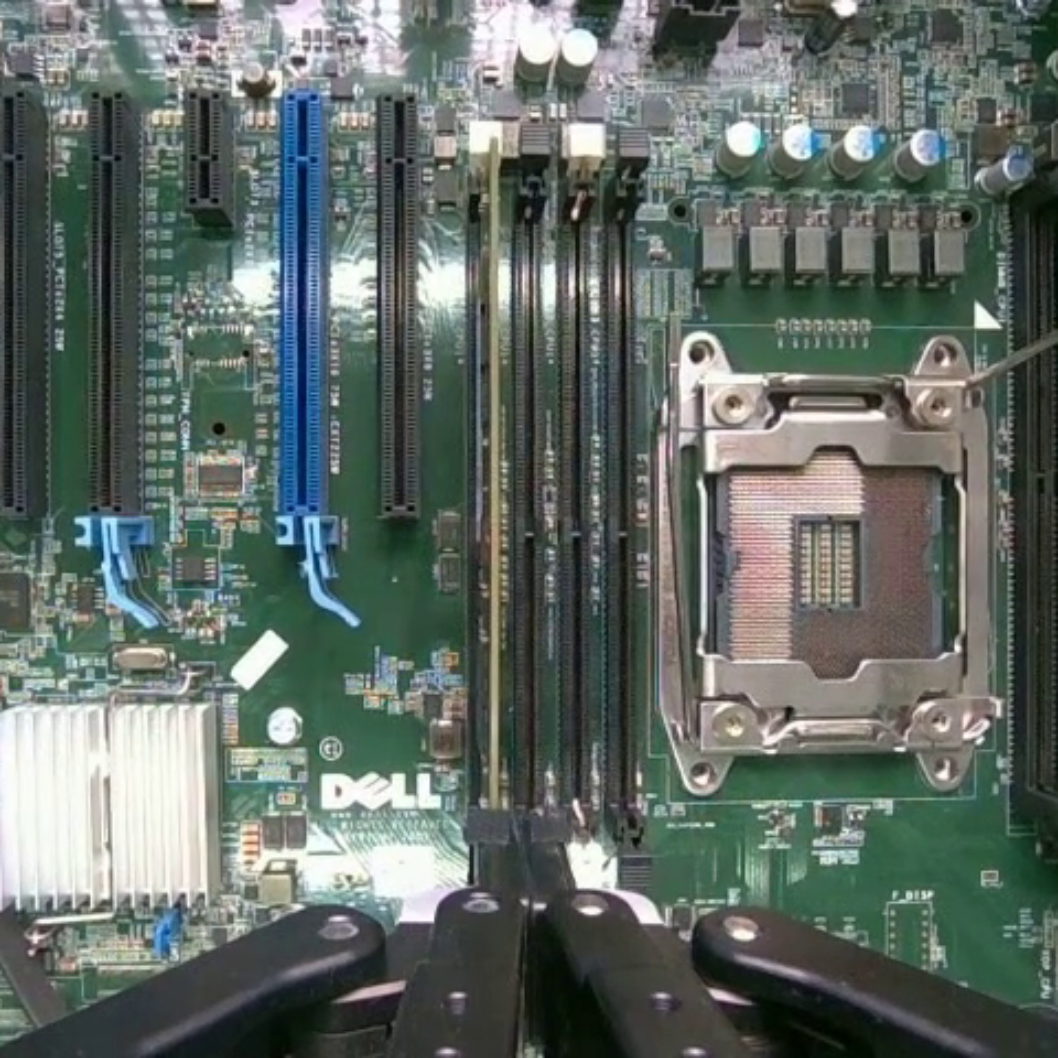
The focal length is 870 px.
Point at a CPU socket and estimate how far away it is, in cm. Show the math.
Location: (818, 497)
Endpoints: (821, 375), (828, 752)
Size in the image = sqrt((828 - 821)^2 + (752 - 375)^2) = 377 px
Physical size ≈ 8.3 cm
Depth = focal length * physical size / size in the image = 870 * 8.3 / 377 = 19.2 cm
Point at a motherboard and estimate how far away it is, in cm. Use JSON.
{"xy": [477, 419], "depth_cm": 18.9}
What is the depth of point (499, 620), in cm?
19.0
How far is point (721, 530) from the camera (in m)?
0.191
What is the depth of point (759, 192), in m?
0.195
